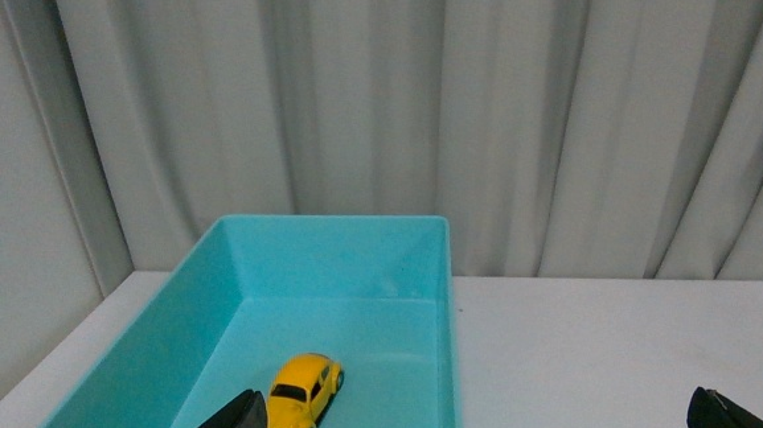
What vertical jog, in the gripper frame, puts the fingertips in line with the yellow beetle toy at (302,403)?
down 20.1 cm

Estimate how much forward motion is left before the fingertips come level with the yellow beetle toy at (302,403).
~21.4 cm

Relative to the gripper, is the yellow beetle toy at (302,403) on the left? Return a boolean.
true

